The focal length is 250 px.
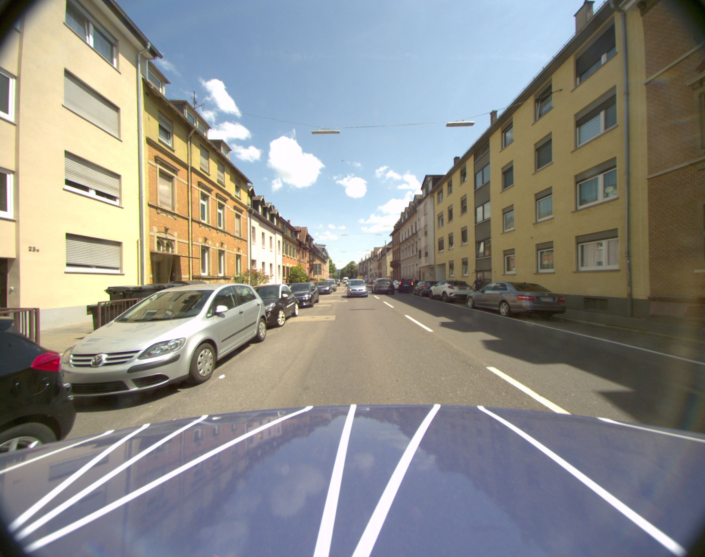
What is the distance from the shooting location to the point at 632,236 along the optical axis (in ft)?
29.4

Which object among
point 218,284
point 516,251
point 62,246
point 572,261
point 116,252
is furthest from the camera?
point 218,284

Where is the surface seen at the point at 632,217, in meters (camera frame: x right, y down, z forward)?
(10.09, -2.33, 8.98)

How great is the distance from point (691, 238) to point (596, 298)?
138 inches

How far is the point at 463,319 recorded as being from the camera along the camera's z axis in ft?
33.4

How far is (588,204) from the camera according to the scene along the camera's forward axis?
433 inches

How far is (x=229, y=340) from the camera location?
4.78m

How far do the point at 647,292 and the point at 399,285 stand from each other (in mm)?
25347

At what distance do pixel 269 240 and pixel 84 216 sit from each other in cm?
1895

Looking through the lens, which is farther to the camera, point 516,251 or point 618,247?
point 516,251

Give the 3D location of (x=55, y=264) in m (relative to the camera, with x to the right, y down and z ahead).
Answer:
(-9.50, -0.54, 7.88)

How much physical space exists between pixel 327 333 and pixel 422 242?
2761 cm

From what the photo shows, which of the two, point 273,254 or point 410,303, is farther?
point 273,254

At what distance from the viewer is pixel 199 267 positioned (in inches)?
588

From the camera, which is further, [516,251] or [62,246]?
[516,251]

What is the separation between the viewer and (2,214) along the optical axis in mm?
6822

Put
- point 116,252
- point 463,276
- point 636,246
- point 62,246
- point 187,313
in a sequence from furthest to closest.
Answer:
1. point 463,276
2. point 116,252
3. point 636,246
4. point 62,246
5. point 187,313

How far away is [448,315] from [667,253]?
23.5ft

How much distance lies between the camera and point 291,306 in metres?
9.90

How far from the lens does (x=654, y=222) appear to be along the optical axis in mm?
8326

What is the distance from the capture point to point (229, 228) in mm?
18649

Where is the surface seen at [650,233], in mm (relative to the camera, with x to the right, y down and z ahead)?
(10096, -1619, 8418)

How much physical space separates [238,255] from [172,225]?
7411 mm
